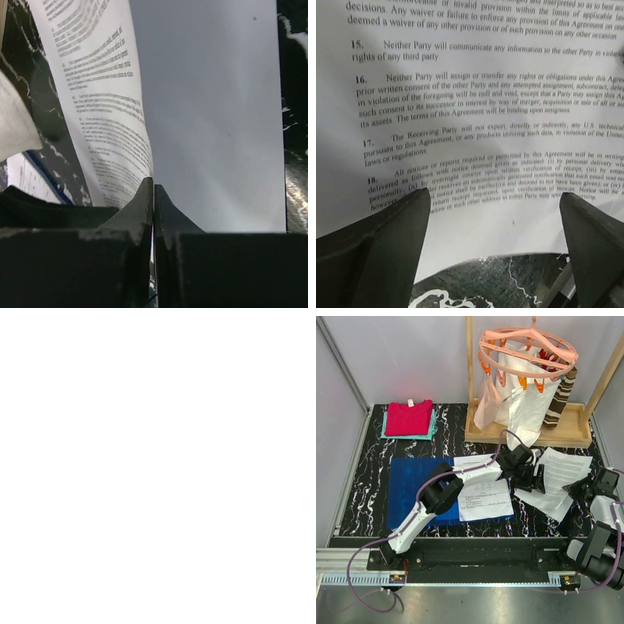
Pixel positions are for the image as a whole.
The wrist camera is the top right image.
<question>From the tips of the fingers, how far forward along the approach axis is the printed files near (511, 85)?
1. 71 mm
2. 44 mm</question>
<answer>2.</answer>
